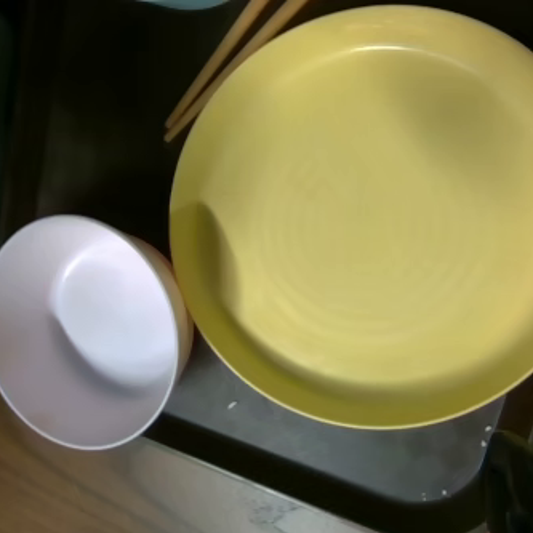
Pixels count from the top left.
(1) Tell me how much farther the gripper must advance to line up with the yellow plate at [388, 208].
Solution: 165 millimeters
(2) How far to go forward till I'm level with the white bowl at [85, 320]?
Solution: 200 millimeters
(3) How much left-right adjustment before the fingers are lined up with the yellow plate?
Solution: right 79 millimeters
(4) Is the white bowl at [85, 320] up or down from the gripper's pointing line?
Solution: down
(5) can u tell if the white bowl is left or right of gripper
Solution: left
